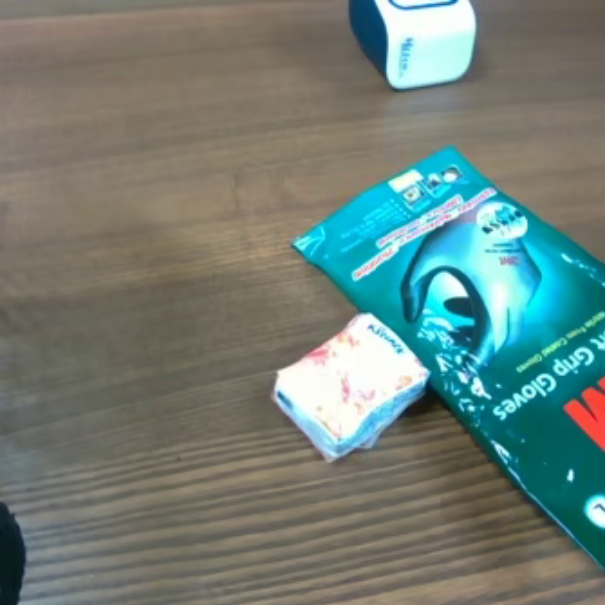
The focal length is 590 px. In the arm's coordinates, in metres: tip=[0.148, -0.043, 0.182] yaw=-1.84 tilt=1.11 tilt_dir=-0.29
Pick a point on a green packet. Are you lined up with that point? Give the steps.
Green packet: pixel (604, 398)
Going straight down, the gripper lands: below the image
Error right in the image ≈ 0.153 m
Error up in the image ≈ 0.123 m
Image right, in the arm's axes = (cos(yaw), sin(yaw)) = (cos(-1.84), sin(-1.84)) = (-0.266, -0.964)
Image up, in the arm's axes = (-sin(yaw), cos(yaw)) = (0.964, -0.266)
Move = error right × image right + error up × image up = 0.153 × (-0.266, -0.964) + 0.123 × (0.964, -0.266) = (0.078, -0.180) m
New position = tip + move = (0.148, -0.043) + (0.078, -0.180) = (0.226, -0.223) m
Length of the move = √(0.078² + (-0.180)²) = 0.196 m
Lined up (within 0.02 m)? 0.196 ≥ 0.02, so no
